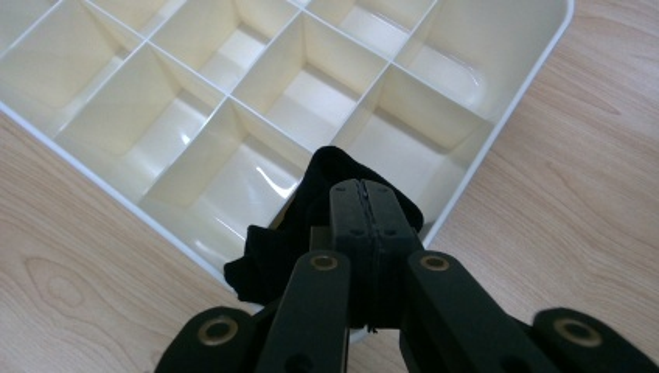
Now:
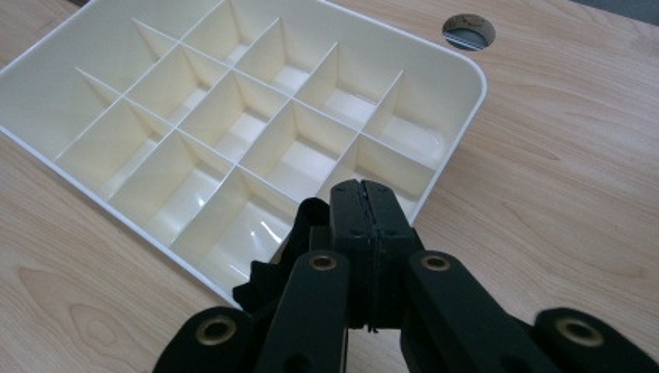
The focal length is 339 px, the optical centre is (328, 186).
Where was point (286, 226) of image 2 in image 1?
[290, 177]
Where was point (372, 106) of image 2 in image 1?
[400, 31]
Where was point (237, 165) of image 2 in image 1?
[229, 97]
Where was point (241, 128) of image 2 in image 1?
[234, 49]
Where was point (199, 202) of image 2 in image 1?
[182, 141]
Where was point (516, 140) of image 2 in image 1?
[571, 87]
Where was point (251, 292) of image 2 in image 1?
[247, 268]
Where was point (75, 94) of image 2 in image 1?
out of view
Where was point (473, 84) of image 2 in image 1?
[550, 5]
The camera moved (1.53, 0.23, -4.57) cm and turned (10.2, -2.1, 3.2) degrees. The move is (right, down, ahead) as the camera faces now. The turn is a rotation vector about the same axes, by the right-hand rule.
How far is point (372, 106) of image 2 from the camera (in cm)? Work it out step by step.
Same point in image 1: (400, 31)
Lens distortion: small
Without the rotation = (400, 31) rotated by (-10.2, 2.1, -3.2) degrees = (401, 94)
Shift in x = 401 - 372 = 29 px
Pixels from centre = 401 - 328 = 73 px
Depth = (focal length * move right - pixels from centre * move ahead) / shift = (339 * 1.53 - 73 * (-4.57)) / 29 = (518.67 - (-333.61)) / 29 = 852.28 / 29 = 29.4 cm
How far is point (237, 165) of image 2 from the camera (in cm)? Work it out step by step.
Same point in image 1: (229, 97)
Lens distortion: small
Without the rotation = (229, 97) rotated by (-10.2, 2.1, -3.2) degrees = (242, 165)
Shift in x = 242 - 237 = 5 px, too small to triangulate
Depth: about 22.4 cm
